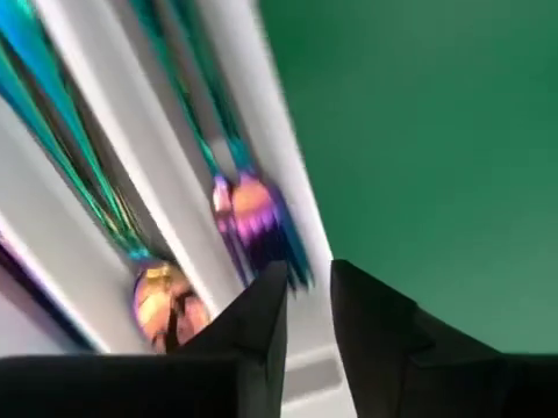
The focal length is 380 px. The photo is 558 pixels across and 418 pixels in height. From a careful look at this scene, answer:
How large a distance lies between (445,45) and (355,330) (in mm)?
151

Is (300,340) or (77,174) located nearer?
(77,174)

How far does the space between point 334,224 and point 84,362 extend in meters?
0.20

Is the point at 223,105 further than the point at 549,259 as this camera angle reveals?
No

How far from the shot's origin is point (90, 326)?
0.18 metres

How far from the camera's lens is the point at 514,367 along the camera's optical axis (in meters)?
0.04

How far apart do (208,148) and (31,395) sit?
147mm

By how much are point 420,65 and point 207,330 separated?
165 millimetres

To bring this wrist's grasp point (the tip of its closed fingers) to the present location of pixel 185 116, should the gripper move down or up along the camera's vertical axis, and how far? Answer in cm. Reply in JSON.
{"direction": "up", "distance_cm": 6.0}

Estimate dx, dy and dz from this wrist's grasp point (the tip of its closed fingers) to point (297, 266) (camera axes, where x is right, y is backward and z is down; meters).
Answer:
(0.001, -0.077, 0.009)

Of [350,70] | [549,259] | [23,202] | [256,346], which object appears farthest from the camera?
[549,259]

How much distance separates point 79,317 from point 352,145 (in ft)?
0.52

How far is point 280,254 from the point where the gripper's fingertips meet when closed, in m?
0.08

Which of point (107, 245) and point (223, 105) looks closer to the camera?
point (223, 105)

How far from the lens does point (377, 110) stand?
18.9 centimetres

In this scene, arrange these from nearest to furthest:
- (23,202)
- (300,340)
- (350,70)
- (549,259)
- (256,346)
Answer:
(256,346), (23,202), (350,70), (300,340), (549,259)

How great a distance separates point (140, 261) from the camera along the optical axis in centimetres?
19.6

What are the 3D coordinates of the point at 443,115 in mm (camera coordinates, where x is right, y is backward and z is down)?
(85, -196, -48)

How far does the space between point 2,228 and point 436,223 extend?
0.23m

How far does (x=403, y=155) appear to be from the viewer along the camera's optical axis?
0.20m

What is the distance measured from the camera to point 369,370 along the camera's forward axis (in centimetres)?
7.5

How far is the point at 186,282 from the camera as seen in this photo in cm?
18.6

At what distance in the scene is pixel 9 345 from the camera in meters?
0.19

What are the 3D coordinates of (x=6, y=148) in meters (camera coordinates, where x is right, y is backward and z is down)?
(-0.110, -0.148, -0.025)

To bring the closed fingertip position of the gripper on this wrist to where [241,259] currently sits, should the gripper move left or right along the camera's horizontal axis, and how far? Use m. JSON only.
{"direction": "left", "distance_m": 0.027}

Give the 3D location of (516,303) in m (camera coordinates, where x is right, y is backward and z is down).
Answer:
(0.182, -0.289, 0.072)

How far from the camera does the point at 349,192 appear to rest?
213 mm
